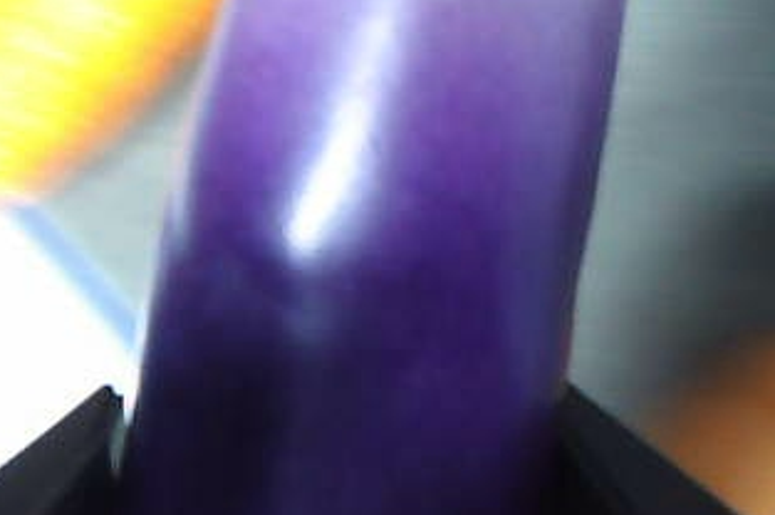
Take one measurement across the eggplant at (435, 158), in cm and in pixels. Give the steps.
Physical size ~ 3.3 cm
Opposite edges: (194, 124), (596, 182)
Size in the image = sqrt((596 - 194)**2 + (182 - 124)**2) = 406 px
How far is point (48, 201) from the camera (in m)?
0.292
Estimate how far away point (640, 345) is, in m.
0.276
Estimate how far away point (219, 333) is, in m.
0.083
